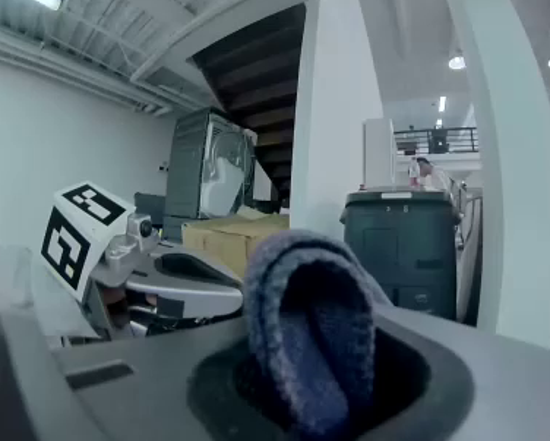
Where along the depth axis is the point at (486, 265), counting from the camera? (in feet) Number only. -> 2
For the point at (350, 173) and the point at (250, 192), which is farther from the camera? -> point at (250, 192)
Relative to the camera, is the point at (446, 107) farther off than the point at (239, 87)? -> yes
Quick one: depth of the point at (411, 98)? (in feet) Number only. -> 14
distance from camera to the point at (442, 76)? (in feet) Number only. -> 12
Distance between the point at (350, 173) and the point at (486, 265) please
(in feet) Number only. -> 4
